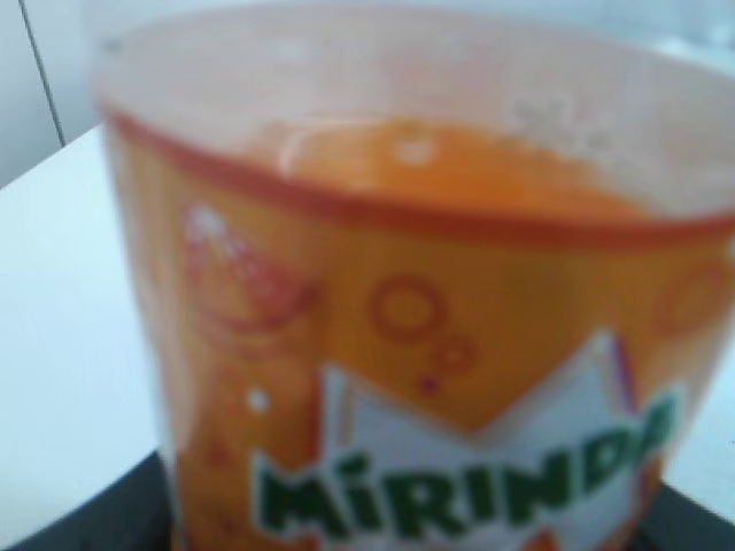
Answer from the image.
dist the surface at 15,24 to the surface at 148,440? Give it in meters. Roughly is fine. 0.29 meters
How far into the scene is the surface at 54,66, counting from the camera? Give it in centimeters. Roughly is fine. 38 centimeters
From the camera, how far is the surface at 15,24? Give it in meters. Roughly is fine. 0.35 meters
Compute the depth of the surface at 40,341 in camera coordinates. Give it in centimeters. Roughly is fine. 23 centimeters
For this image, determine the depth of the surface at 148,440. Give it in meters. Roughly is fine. 0.20 meters
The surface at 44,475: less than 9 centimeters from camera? no
